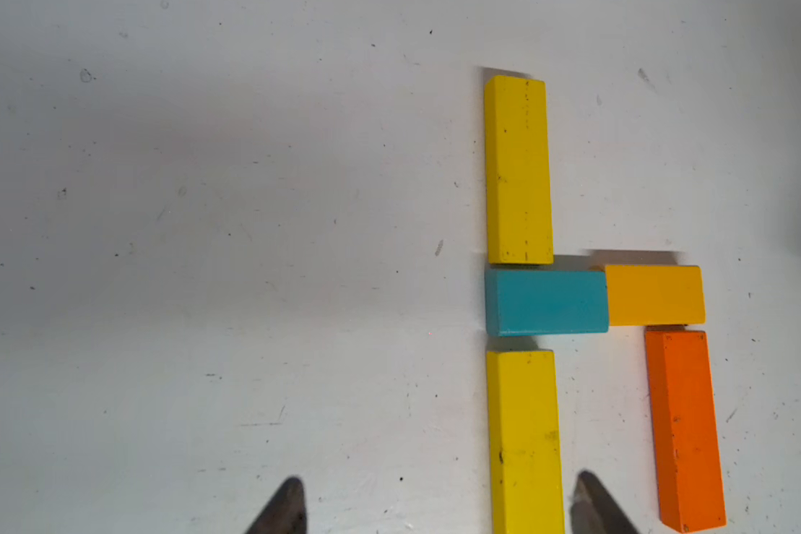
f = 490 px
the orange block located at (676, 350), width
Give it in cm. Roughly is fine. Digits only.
3
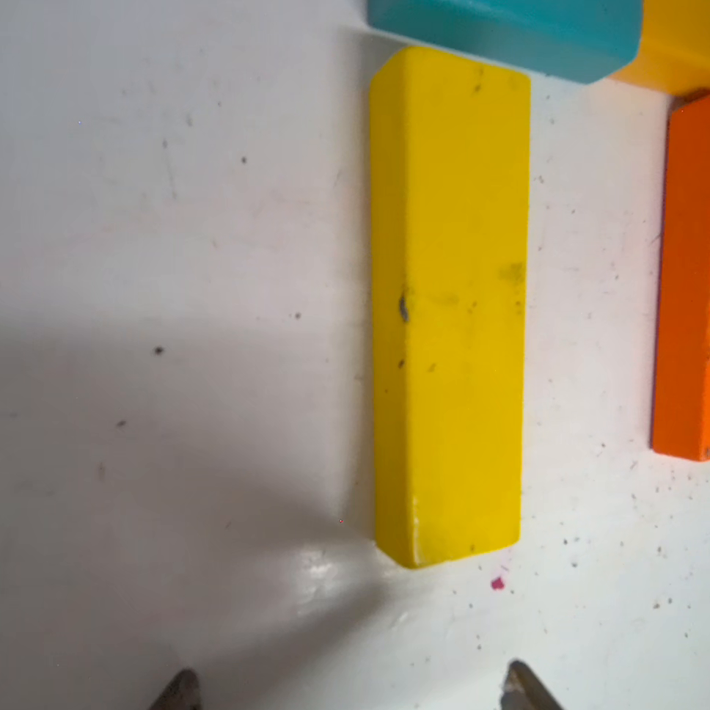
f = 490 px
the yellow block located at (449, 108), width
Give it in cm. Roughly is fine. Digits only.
3
